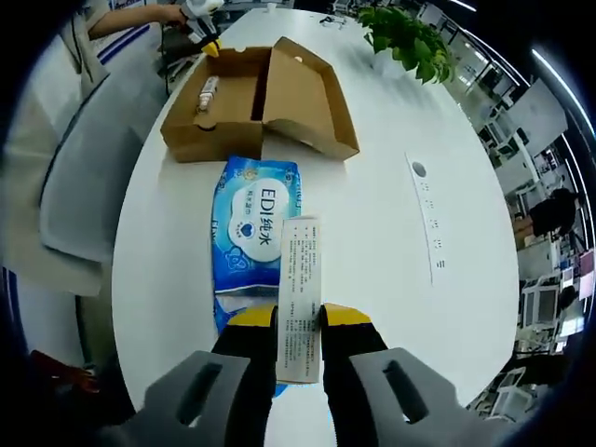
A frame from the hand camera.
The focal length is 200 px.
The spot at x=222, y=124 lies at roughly 22 centimeters from the camera.
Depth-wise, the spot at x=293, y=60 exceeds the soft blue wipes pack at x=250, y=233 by 12 centimeters.
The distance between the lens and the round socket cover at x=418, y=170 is 37 centimeters.
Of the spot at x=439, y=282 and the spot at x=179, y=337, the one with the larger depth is the spot at x=439, y=282.
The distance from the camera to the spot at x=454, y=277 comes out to 30 centimeters.
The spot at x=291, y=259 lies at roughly 13 centimeters from the camera.
